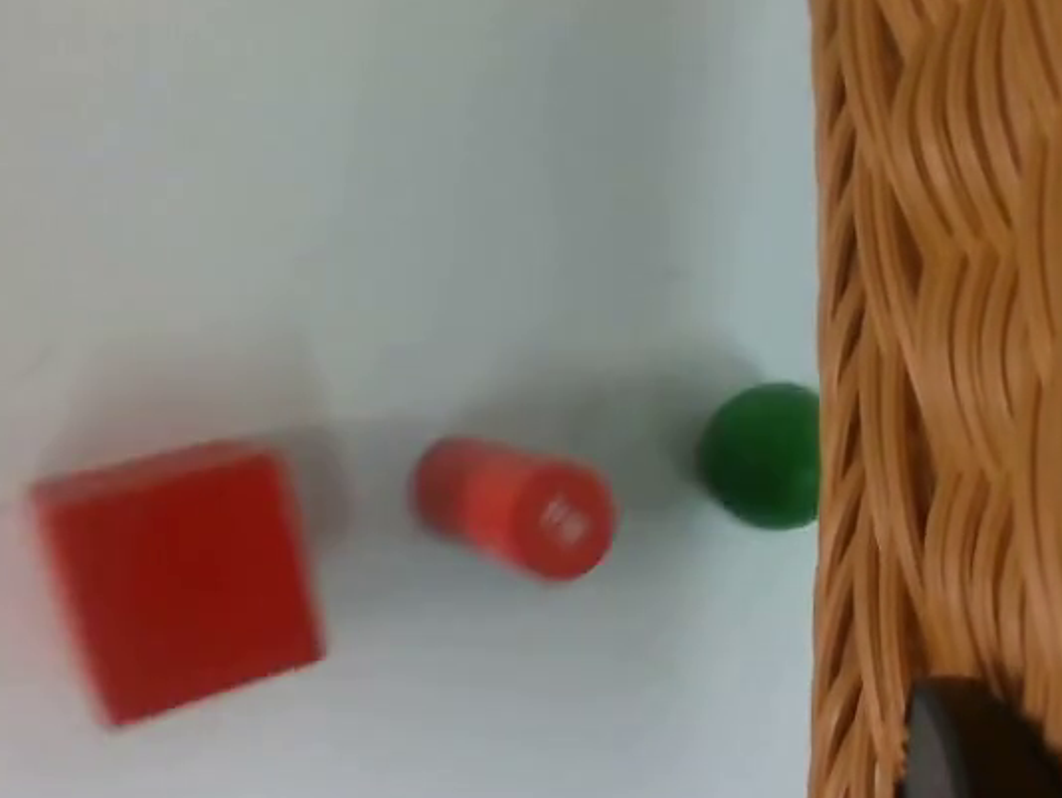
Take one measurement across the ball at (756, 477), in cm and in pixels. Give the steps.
True span ≈ 4.1 cm
Edges: (756, 387), (756, 526)
Apparent span = 526 - 387 = 139 px
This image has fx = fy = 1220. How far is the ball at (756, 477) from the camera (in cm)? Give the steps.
Distance = focal length · true span / apparent span = 1220 · 4.1 / 139 = 36.0 cm
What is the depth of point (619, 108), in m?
0.37
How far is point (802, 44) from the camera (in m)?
0.40
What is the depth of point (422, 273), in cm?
34.0
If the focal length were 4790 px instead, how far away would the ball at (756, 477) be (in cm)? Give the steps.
Distance = focal length · true span / apparent span = 4790 · 4.1 / 139 = 141.3 cm
